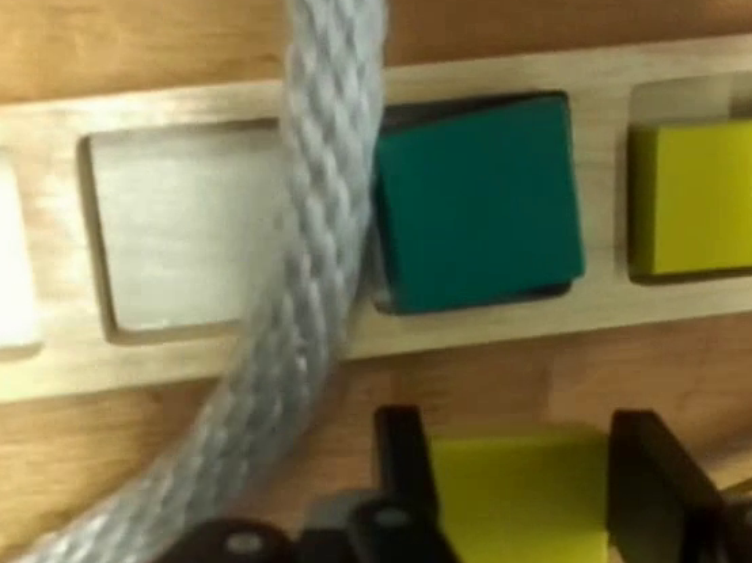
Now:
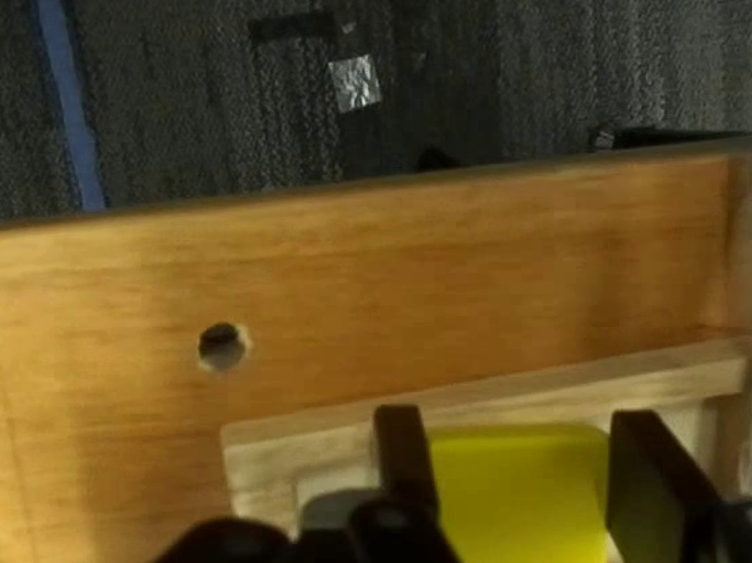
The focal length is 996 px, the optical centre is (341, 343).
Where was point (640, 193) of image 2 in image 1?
out of view
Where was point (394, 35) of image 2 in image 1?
out of view
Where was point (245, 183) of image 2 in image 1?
hidden
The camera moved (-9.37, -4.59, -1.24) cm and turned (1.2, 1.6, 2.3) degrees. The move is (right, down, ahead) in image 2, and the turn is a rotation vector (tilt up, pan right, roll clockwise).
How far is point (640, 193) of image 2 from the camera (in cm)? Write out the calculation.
In image 1: out of view, so can't triangulate
Depth by eye: about 19.2 cm
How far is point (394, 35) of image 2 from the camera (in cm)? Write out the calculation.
In image 1: out of view, so can't triangulate
Depth by eye: about 103.4 cm
